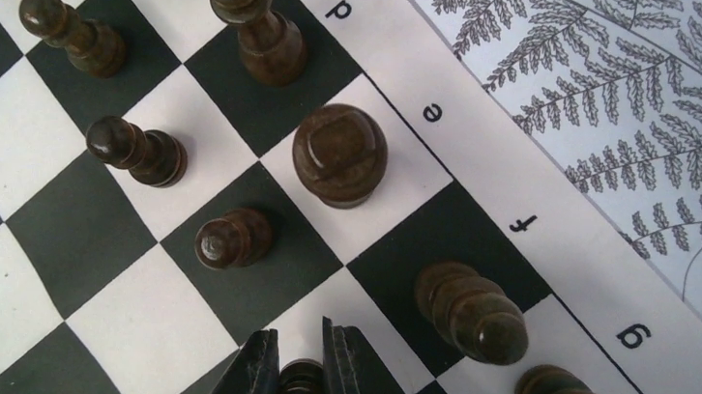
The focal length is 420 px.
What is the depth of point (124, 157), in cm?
9.7
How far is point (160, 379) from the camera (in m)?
0.12
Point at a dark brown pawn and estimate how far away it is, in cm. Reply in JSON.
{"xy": [145, 153], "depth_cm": 10.2}
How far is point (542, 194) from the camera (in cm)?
10.5
